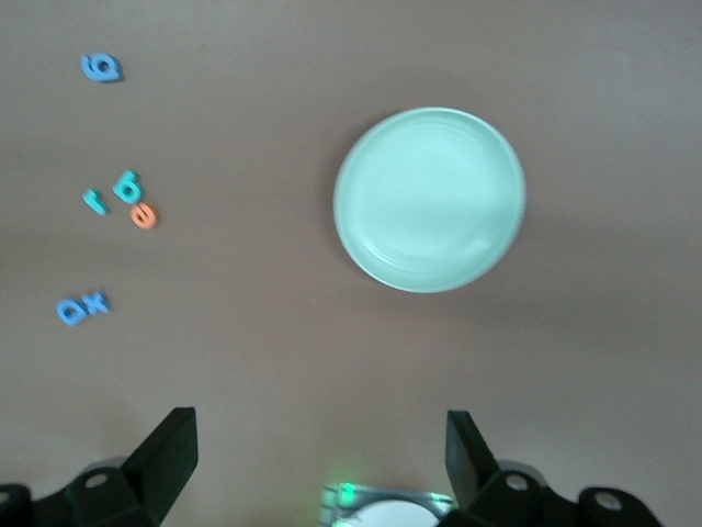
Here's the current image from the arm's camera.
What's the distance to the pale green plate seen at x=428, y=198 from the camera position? It's roughly 47 cm from the lens.
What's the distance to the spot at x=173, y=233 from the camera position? It's roughly 49 cm from the lens.
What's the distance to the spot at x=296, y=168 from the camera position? It's roughly 46 cm from the lens.
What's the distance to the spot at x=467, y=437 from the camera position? It's roughly 13 cm from the lens.
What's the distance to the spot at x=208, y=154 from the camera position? It's roughly 45 cm from the lens.
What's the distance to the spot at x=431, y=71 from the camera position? It's roughly 42 cm from the lens.
